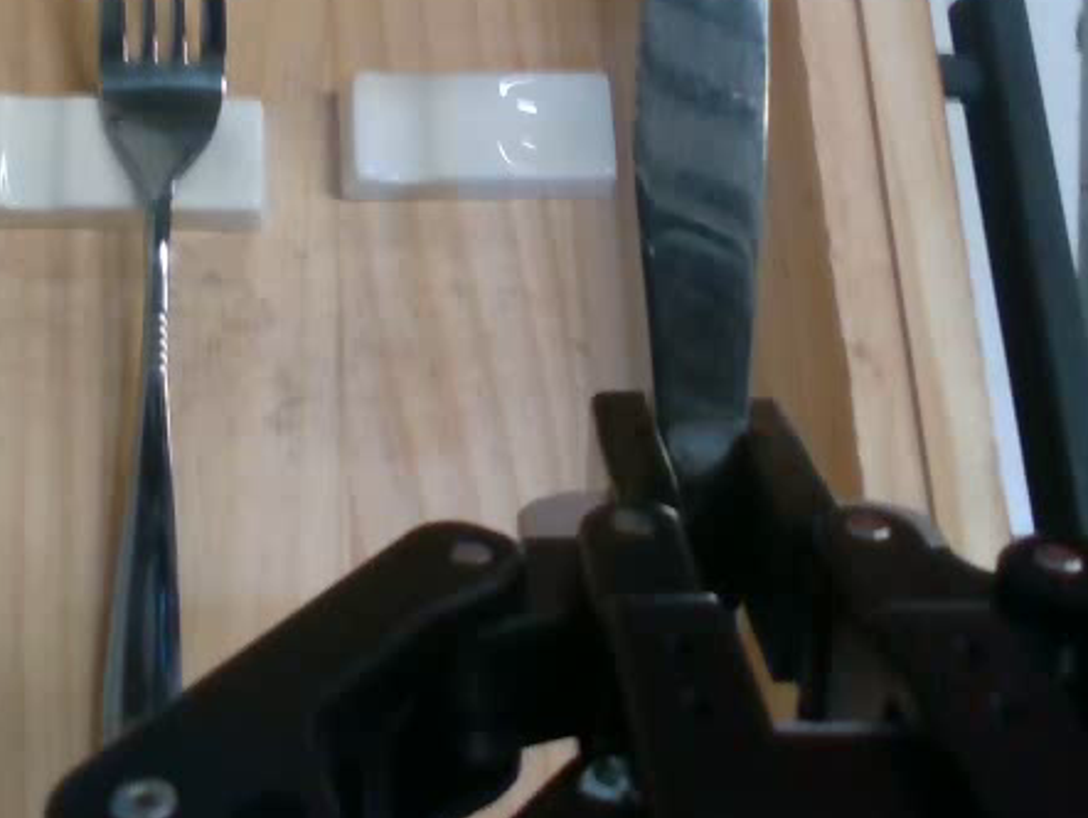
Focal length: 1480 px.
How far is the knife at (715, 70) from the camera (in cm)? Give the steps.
Physical span ≈ 1.4 cm
Endpoints: (639, 69), (767, 72)
Span in the image = √((767 - 639)² + (72 - 69)²) = 128 px
Depth = focal length · physical span / span in the image = 1480 · 1.4 / 128 = 16.2 cm
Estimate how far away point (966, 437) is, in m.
0.335
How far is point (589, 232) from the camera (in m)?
0.433
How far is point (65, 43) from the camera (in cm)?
42.9
